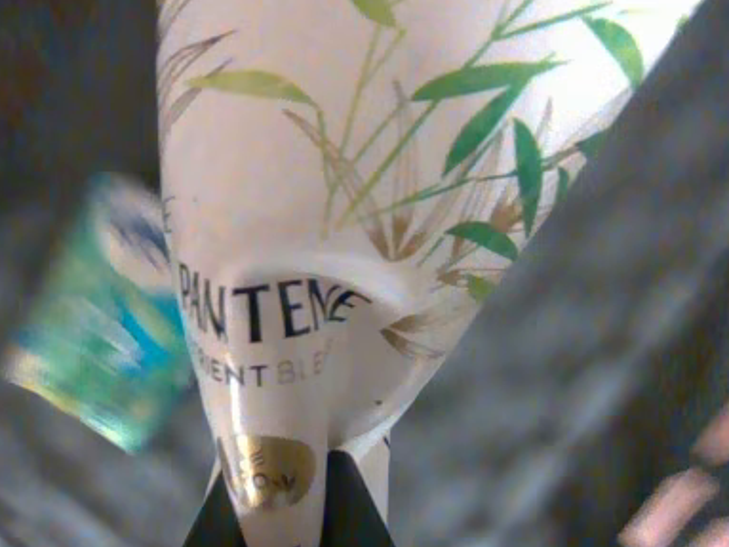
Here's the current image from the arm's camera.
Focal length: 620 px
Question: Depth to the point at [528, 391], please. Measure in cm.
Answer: Somewhere near 20.6 cm.

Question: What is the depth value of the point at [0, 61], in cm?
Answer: Somewhere near 16.8 cm.

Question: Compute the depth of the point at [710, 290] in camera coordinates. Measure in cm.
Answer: Somewhere near 20.0 cm.

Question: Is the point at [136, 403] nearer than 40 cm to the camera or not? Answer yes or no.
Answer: Yes

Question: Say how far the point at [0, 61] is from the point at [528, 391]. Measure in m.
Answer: My estimate is 0.190 m.

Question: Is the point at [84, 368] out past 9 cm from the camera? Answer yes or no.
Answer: Yes

